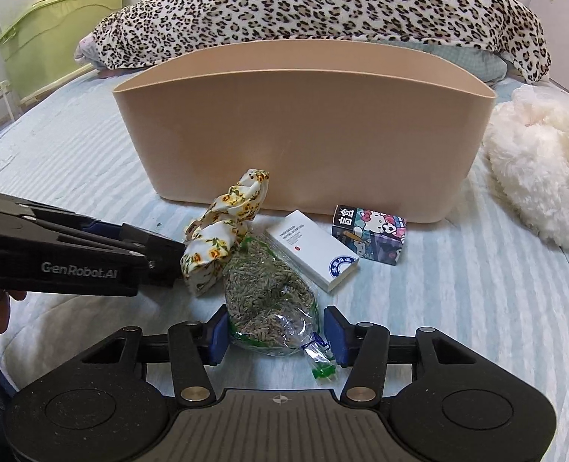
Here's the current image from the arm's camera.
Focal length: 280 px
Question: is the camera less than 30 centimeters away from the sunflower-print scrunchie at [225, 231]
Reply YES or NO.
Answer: YES

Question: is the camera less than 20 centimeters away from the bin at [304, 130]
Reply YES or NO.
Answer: YES

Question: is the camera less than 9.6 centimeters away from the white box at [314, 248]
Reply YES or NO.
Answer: NO

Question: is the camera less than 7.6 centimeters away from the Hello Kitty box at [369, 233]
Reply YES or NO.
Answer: NO

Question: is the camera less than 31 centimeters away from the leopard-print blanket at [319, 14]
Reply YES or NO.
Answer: NO

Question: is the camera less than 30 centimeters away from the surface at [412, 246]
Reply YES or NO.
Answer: YES

